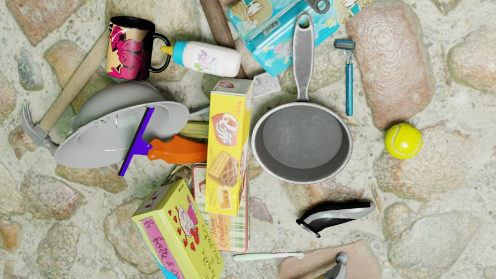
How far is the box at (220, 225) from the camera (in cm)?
106.1
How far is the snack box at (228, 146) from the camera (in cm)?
92.0
